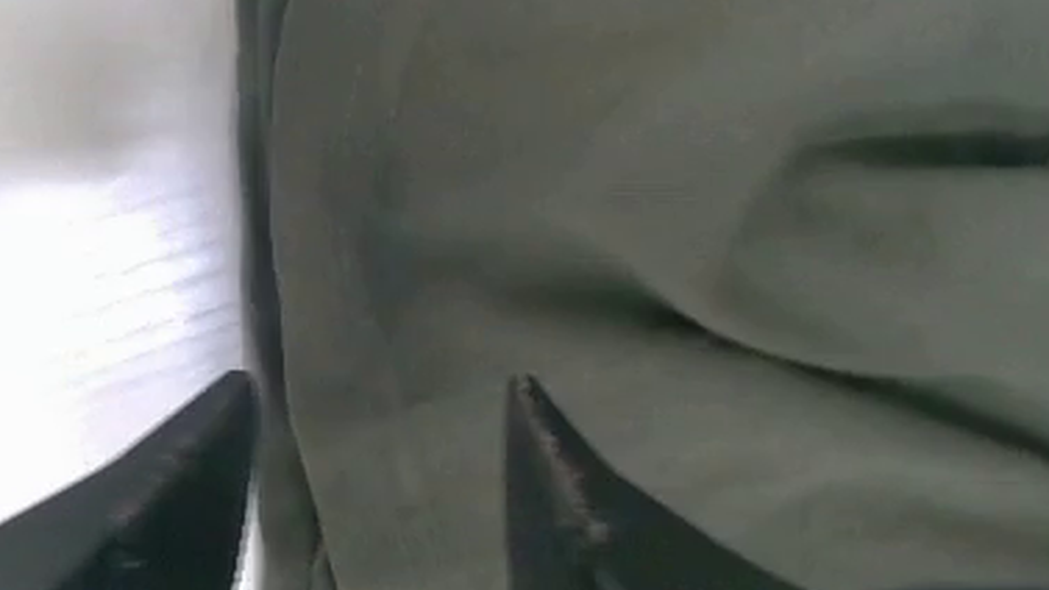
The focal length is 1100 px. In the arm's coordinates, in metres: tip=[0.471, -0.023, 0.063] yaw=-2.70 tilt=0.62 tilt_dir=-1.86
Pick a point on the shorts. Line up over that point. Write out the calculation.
Shorts: at (724, 93)
Spot straight below the gripper: (281, 279)
Error right in the picture ≈ 0.081 m
Error up in the picture ≈ 0.025 m
Picture right, in the arm's axes = (cos(yaw), sin(yaw)) = (cos(-2.70), sin(-2.70)) = (-0.904, -0.427)
Picture up, in the arm's axes = (-sin(yaw), cos(yaw)) = (0.427, -0.904)
Move = error right × picture right + error up × picture up = 0.081 × (-0.904, -0.427) + 0.025 × (0.427, -0.904) = (-0.063, -0.057) m
Goal = tip + move = (0.471, -0.023) + (-0.063, -0.057) = (0.408, -0.080) m
Length of the move = √((-0.063)² + (-0.057)²) = 0.085 m
Lined up to begin with (within 0.02 m)? 0.085 ≥ 0.02, so no
